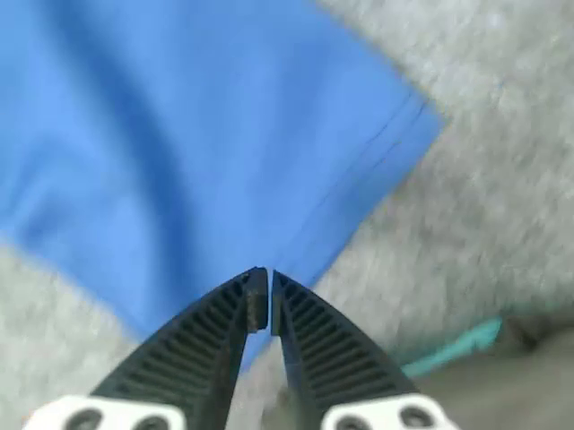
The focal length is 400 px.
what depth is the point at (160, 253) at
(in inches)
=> I'd estimate 7.4 in.
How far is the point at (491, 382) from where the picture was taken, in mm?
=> The depth is 176 mm.
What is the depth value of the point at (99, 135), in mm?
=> It's about 170 mm away.
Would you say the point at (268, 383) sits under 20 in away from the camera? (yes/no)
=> Yes.
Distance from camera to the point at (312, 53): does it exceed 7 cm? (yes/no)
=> Yes.
